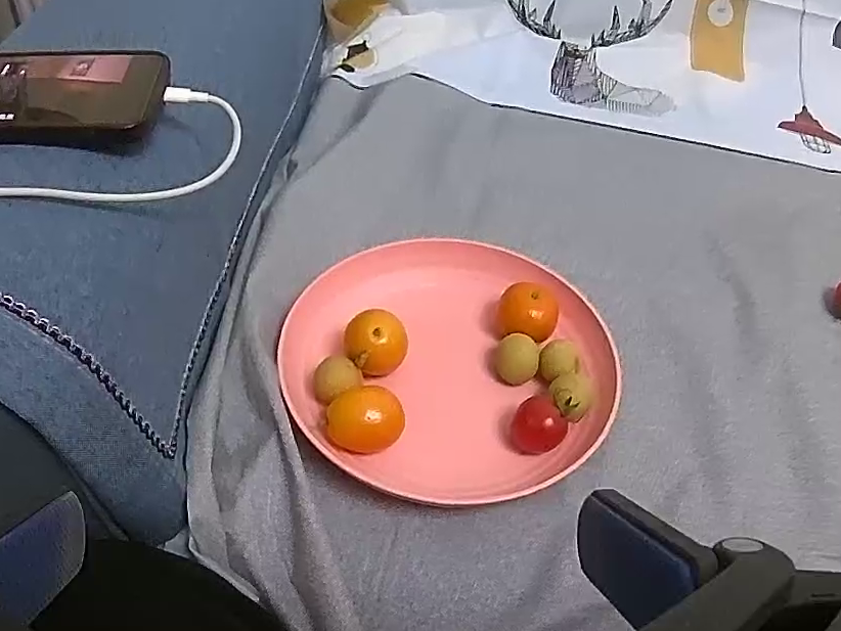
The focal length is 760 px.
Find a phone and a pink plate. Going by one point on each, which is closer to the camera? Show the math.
Phone: pixel (102, 100), depth ≈ 37.2 cm
Pink plate: pixel (444, 285), depth ≈ 49.7 cm
Compare the depths: 37.2 < 49.7
Closer to the camera: phone
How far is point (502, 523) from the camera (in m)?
0.386
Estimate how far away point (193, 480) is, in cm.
38.1
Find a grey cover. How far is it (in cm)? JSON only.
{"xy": [767, 419], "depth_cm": 42.5}
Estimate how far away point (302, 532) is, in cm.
36.9
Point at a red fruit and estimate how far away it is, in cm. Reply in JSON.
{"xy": [535, 429], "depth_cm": 40.4}
